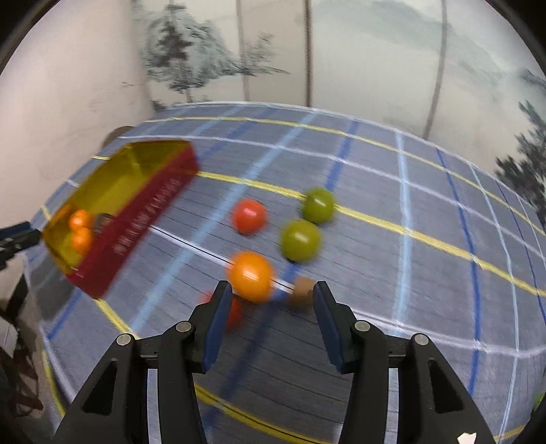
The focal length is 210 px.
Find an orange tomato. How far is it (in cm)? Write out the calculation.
Position in the image: (252, 276)
Edges: (243, 298), (259, 254)
Span in pixels = sqrt((259 - 243)^2 + (298 - 254)^2) = 47 px
True span: about 3.5 cm
Depth = focal length * true span / span in pixels = 210 * 3.5 / 47 = 15.6 cm
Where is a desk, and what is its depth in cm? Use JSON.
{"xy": [426, 191], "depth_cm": 24.5}
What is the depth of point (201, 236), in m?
0.21
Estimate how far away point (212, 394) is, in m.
0.11
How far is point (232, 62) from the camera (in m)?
0.89
